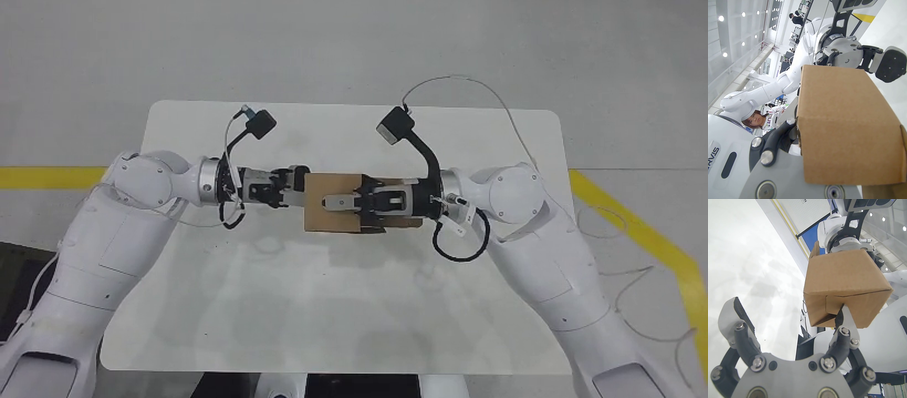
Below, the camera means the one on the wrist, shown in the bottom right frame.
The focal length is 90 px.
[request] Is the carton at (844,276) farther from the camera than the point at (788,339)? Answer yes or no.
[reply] No
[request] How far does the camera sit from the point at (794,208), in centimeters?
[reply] 223.3
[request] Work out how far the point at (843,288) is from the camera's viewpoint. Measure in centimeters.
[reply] 9.7
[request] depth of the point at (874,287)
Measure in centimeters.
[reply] 9.4
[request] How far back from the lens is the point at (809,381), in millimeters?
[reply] 49
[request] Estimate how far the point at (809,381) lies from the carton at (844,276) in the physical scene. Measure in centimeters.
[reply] 9.7
